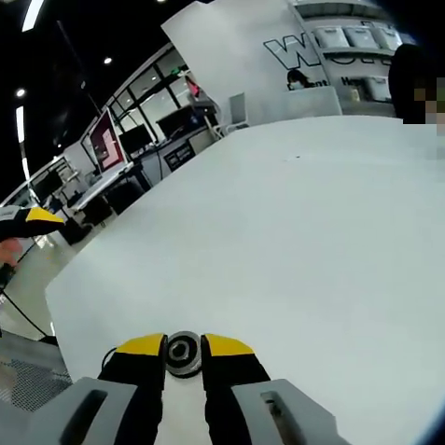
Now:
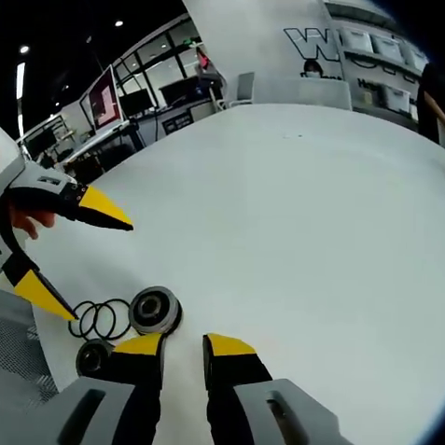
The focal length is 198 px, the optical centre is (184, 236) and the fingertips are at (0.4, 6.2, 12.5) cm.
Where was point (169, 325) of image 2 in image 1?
[198, 365]
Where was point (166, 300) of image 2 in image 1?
[193, 343]
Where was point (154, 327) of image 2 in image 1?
[184, 368]
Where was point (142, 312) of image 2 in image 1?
[173, 355]
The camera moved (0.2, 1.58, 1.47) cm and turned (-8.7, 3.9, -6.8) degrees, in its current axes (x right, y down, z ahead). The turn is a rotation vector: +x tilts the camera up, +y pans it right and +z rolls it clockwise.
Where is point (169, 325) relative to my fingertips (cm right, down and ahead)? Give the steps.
Match in image 1: (198, 365)
Lens distortion: too large to triangulate
Depth by eye ~ 13.6 cm
Right of the camera ~ -1.1 cm
Down from the camera ~ 6.6 cm
From the fingertips = (right, down, depth) - fingertips = (-1.1, 6.6, 13.6) - (0.4, 6.2, 12.5) = (-1.5, 0.4, 1.1) cm
Between the fingers? maybe
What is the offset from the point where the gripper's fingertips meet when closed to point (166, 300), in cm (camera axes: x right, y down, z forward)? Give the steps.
Match in image 1: (193, 343)
Lens distortion: too large to triangulate
Depth by eye ~ 14.6 cm
Right of the camera ~ -1.4 cm
Down from the camera ~ 4.9 cm
From the fingertips = (right, down, depth) - fingertips = (-1.4, 4.9, 14.6) - (0.4, 6.2, 12.5) = (-1.8, -1.3, 2.1) cm
Between the fingers? no
